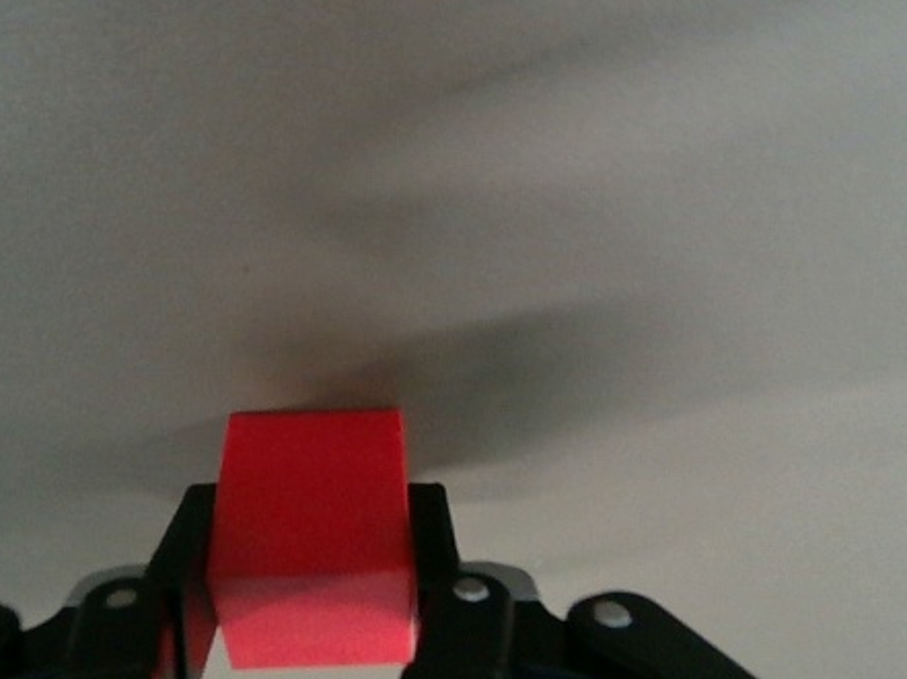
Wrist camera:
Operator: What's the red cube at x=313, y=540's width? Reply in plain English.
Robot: Around 3.5 centimeters across.
